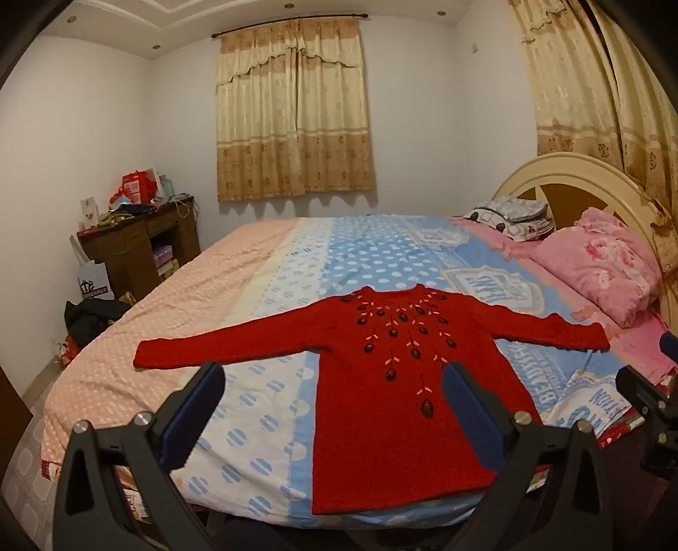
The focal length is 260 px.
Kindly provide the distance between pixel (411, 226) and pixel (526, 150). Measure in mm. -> 1060 mm
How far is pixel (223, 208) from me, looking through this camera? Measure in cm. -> 237.9 cm
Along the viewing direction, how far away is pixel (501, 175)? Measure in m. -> 1.541 m
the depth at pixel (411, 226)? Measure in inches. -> 52.0 in
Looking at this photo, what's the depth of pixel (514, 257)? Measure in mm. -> 852 mm
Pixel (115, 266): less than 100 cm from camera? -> no
